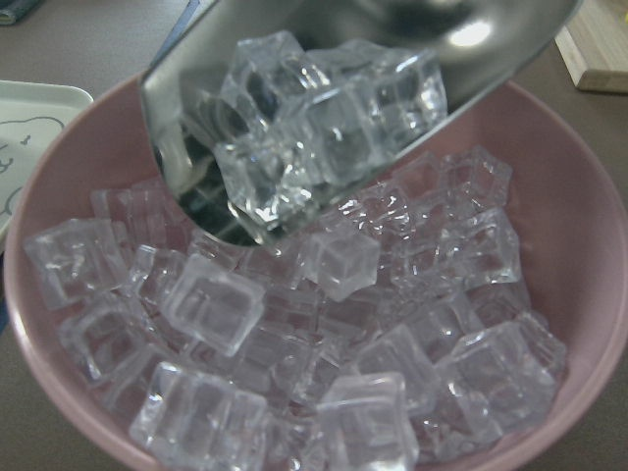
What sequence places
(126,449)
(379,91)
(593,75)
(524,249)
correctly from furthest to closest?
(593,75) → (524,249) → (379,91) → (126,449)

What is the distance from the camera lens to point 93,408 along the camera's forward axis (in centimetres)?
11.5

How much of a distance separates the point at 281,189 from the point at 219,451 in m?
0.072

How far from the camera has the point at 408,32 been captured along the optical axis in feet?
0.418

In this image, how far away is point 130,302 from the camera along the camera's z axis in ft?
0.512

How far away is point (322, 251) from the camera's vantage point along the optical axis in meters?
0.186

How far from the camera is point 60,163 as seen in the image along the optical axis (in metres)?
0.170

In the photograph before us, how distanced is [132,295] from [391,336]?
0.091m

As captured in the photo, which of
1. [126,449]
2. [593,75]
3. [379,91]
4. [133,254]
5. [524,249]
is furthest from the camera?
[593,75]

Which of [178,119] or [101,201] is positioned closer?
[178,119]

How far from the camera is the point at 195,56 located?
0.442 feet

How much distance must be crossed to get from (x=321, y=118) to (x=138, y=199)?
3.93 inches

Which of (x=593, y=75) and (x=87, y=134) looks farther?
(x=593, y=75)

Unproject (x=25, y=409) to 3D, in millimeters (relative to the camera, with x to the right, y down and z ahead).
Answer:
(-129, 77, 203)

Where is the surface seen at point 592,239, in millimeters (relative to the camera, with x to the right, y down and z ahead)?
(98, 1, 161)

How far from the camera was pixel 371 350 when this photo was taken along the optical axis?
0.517 ft

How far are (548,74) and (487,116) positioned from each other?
218 mm

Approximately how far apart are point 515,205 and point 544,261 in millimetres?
30

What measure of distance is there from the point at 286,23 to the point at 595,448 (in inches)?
8.23

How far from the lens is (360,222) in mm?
205

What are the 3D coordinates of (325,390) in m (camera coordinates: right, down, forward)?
(0.004, 0.052, 0.155)

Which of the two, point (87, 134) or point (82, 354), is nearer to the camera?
point (82, 354)

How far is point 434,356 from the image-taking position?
16.1 centimetres
